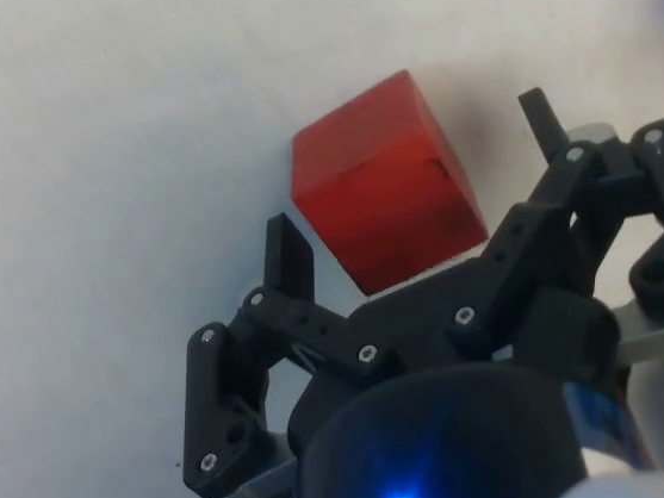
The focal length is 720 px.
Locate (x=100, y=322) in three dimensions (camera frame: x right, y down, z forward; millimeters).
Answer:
(-103, 33, 323)

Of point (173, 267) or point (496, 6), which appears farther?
point (173, 267)

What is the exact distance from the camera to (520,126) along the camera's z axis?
10.88 inches

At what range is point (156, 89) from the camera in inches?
10.42

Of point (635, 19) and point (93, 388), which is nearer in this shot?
point (635, 19)

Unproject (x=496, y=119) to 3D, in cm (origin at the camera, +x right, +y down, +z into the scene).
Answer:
(6.1, -4.8, 27.5)

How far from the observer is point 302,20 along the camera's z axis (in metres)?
0.253

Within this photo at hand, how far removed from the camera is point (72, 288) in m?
0.312

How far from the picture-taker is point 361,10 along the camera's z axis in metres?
0.251

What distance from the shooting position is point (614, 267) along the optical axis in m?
0.313

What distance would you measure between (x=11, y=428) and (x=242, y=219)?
17.1cm

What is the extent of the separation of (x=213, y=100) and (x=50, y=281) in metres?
0.112

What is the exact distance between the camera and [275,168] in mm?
283

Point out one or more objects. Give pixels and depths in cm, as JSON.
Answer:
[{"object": "cube", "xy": [384, 182], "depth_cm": 23.0}]

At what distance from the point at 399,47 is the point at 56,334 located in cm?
19.6

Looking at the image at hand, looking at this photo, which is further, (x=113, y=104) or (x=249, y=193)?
(x=249, y=193)

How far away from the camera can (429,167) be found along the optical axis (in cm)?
22.7
